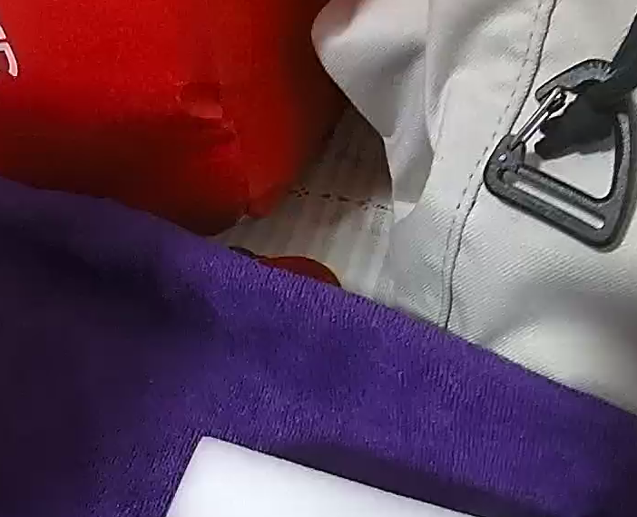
Question: What's the distance from my viewpoint to point (546, 374)?
Answer: Approx. 13 cm.

Question: What is the depth value of point (252, 49)?
Answer: Approx. 15 cm.

Question: Need the farther of point (195, 189) and point (145, 90) from the camera.
Answer: Point (195, 189).

Question: Less than 40 cm from the camera: is that where point (374, 247) is? (yes/no)
Answer: Yes.

